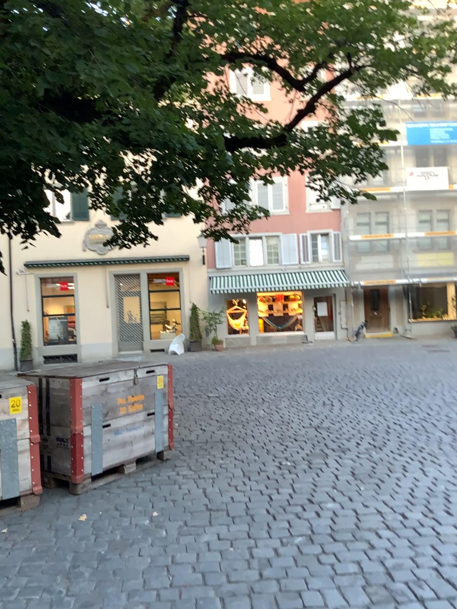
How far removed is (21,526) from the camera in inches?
136

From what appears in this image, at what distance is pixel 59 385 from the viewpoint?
4.27 metres

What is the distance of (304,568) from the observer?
2781 millimetres

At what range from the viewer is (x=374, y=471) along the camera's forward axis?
425 cm

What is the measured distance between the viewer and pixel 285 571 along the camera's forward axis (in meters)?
2.77

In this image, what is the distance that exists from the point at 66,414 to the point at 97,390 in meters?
0.31

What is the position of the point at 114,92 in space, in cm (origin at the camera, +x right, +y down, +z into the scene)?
(-81, -147, 361)

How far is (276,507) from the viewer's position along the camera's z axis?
11.9 ft

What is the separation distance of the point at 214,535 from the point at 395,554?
109 centimetres

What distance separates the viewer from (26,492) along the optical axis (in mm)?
3801

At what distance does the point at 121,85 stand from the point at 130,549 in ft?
10.1

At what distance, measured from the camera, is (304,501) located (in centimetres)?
368

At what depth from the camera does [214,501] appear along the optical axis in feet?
12.3

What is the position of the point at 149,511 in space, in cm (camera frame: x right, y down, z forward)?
(-55, 153, 361)

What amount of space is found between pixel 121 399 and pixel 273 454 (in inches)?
60.2

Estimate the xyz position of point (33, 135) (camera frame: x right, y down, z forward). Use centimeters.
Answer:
(-155, -129, 402)
